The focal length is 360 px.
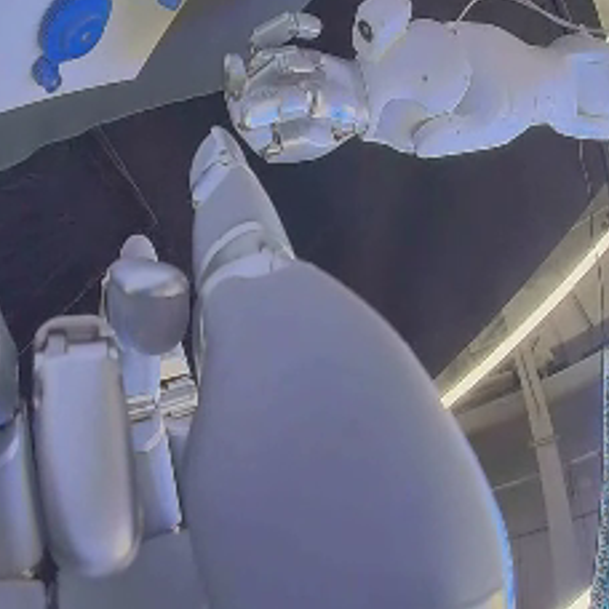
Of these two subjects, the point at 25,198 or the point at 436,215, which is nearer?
the point at 25,198

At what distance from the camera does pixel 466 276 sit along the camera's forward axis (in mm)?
1163

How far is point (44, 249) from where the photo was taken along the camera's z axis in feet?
2.284

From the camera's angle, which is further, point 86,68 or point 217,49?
point 217,49

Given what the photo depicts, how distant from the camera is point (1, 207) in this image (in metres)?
0.623

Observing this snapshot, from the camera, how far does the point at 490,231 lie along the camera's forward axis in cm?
112.8

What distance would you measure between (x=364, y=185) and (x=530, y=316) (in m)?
1.814

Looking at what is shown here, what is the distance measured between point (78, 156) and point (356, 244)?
0.850 meters

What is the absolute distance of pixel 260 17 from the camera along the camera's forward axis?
1.712 feet

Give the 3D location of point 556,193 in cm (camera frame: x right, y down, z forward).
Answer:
(87.7, -29.9, 107.3)

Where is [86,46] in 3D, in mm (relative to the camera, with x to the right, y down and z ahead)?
(-161, -162, 215)

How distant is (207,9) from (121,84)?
127 millimetres

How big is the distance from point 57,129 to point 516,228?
4.242 ft

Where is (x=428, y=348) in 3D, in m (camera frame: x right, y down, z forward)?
(0.430, 0.119, 1.214)

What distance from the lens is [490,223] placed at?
3.671 ft

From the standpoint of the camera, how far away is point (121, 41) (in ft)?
0.928

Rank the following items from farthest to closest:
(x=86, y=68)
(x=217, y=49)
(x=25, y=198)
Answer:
(x=25, y=198)
(x=217, y=49)
(x=86, y=68)

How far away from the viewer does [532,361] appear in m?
2.535

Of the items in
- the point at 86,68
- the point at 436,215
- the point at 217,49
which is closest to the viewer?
the point at 86,68

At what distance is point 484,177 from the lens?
3.505 feet

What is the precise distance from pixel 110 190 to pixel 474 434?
3.070 m

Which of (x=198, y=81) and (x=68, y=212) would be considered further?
(x=68, y=212)

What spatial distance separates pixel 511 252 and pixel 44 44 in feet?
4.360
